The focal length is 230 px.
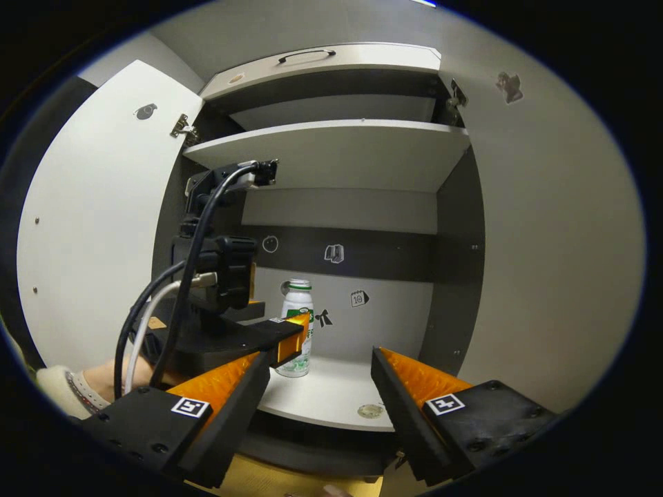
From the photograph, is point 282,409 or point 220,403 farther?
point 282,409

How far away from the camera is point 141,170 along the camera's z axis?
23.2cm

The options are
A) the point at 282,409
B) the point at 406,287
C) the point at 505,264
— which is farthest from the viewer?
the point at 406,287

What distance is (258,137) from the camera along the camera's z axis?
0.294m

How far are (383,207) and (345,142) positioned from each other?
0.682 ft

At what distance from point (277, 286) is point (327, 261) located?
13.6 cm

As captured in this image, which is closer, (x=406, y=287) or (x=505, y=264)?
(x=505, y=264)

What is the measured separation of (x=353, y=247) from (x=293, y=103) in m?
0.389

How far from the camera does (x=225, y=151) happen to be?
0.333 meters

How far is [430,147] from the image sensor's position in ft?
0.916

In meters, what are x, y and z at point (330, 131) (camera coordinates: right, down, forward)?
(0.001, -0.190, 0.275)

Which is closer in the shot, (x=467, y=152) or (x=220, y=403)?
(x=220, y=403)

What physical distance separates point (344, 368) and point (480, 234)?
1.194 ft

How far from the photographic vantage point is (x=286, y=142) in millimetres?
311

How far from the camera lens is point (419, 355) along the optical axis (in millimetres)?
411

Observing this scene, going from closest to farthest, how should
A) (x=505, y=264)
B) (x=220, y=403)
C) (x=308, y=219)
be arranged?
(x=220, y=403) < (x=505, y=264) < (x=308, y=219)

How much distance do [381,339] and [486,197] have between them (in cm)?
38.9

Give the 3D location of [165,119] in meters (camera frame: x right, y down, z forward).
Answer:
(-0.288, -0.268, 0.239)

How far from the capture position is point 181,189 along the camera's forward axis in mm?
341

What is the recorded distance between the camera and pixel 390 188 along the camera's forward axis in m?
0.469

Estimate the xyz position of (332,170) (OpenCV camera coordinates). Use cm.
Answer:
(0.4, -17.6, 41.5)

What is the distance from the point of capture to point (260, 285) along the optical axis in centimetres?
51.0

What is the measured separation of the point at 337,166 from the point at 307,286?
25.5 centimetres
